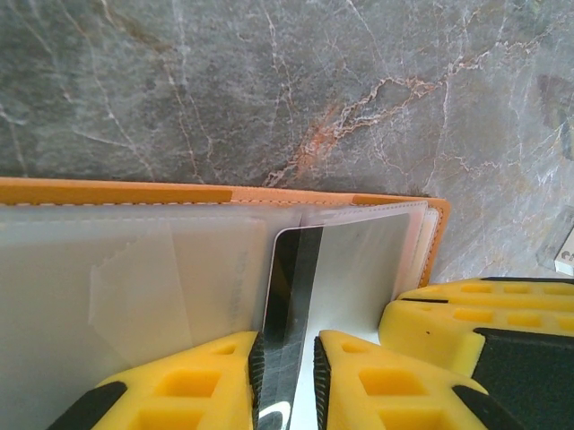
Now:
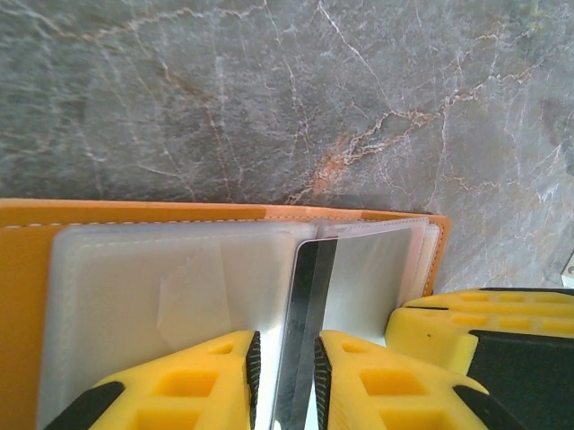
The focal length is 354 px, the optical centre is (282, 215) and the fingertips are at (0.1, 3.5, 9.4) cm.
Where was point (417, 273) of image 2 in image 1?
[414, 262]
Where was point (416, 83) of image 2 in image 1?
[417, 46]
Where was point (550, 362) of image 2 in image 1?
[567, 365]
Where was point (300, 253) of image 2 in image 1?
[278, 243]
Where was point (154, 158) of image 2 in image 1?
[96, 122]
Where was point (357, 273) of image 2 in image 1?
[346, 263]
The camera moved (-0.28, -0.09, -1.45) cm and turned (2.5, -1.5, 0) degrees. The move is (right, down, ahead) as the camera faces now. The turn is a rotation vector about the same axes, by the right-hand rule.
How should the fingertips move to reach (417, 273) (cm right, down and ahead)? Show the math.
Match in image 1: (414, 262)
Lens distortion: small
Corrected for the turn = (414, 262) rotated by (-2.5, 1.5, 0) degrees = (426, 278)
Parallax in x = 426 − 417 = 9 px, too small to triangulate
Estimated depth ≈ 14.1 cm
Right of the camera = (x − centre x) × depth ÷ focal length = (417 − 282) × 14.1 ÷ 354 = 5.4 cm
Down from the camera = (y − centre y) × depth ÷ focal length = (273 − 215) × 14.1 ÷ 354 = 2.3 cm
From the fingertips = (right, down, depth) − fingertips = (5.4, 2.3, 14.1) − (0.1, 3.5, 9.4) = (5.3, -1.2, 4.7) cm
Is that point where the fingertips would close? no
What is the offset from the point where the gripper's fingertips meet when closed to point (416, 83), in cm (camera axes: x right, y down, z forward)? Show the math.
Match in image 1: (417, 46)
Lens distortion: small
Corrected for the turn = (417, 46) rotated by (-2.5, 1.5, 0) degrees = (425, 63)
Parallax in y = 63 − 83 = -20 px
Pixels from centre = 63 − 215 = -152 px
Depth = (focal length × move down − pixels from centre × move ahead) ÷ parallax = (354 × (-0.09) − (-152) × (-1.45)) ÷ (-20) = (-31.86 − 220.4) ÷ (-20) = -252.26 ÷ (-20) = 12.6 cm
Right of the camera = (x − centre x) × depth ÷ focal length = (416 − 282) × 12.6 ÷ 354 = 4.8 cm
Down from the camera = (y − centre y) × depth ÷ focal length = (83 − 215) × 12.6 ÷ 354 = -4.7 cm
From the fingertips = (right, down, depth) − fingertips = (4.8, -4.7, 12.6) − (0.1, 3.5, 9.4) = (4.7, -8.2, 3.2) cm
Is that point where the fingertips would close? no
